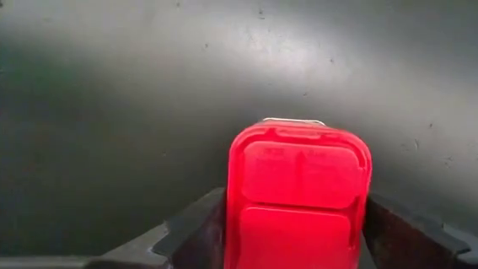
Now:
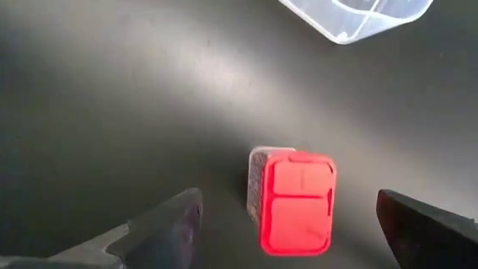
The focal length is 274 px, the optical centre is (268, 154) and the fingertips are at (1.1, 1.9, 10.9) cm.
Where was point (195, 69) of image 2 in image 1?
[248, 51]
